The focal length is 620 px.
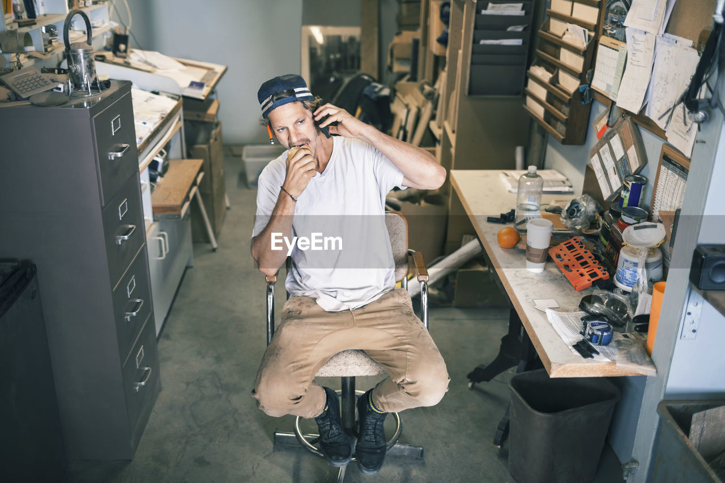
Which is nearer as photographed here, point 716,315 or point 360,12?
point 716,315

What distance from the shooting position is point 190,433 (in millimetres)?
2350

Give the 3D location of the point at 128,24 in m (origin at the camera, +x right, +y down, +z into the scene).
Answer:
(-1.77, -1.65, 4.68)

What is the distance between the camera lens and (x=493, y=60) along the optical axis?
3.24 meters

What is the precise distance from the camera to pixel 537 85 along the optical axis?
116 inches

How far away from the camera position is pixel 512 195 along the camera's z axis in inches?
106

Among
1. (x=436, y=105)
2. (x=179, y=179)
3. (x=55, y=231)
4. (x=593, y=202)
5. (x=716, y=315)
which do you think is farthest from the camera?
(x=436, y=105)

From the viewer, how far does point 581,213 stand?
2.33 m

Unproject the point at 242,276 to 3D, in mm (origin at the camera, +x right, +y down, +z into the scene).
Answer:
(-703, 205, 3596)

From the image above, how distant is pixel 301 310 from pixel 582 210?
3.73ft

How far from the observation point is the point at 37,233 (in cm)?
187

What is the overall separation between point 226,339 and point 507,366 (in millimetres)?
1330

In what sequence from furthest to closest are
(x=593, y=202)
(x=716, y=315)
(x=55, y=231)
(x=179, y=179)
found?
(x=179, y=179) > (x=593, y=202) > (x=55, y=231) > (x=716, y=315)

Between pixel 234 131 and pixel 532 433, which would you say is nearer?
pixel 532 433

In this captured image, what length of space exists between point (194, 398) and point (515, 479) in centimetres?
130

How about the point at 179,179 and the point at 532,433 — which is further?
the point at 179,179

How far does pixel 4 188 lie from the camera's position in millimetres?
1797

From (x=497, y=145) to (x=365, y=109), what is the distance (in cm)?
150

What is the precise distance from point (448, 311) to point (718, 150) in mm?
1992

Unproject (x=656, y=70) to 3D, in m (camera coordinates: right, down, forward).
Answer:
(0.94, -0.55, 1.98)

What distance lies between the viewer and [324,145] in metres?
2.04

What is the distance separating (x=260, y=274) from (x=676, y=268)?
2.49 m

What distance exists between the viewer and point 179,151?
3.67 meters
